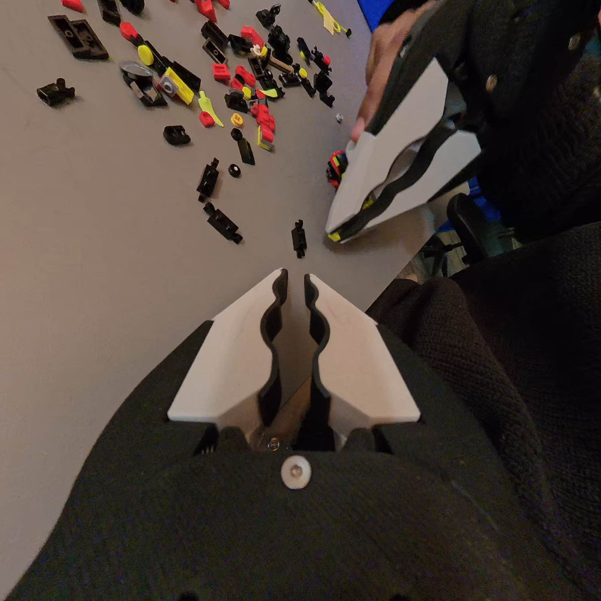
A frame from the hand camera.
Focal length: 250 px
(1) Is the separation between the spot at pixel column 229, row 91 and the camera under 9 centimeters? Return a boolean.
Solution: false
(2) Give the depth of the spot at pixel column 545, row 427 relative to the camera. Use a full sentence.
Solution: The spot at pixel column 545, row 427 appears at a camera distance of 15.1 centimeters.
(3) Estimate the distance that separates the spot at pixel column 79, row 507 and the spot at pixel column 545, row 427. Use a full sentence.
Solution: The spot at pixel column 545, row 427 lies at a distance from the spot at pixel column 79, row 507 of about 21.8 centimeters.
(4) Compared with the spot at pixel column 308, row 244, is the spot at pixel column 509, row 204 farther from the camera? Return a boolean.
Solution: true
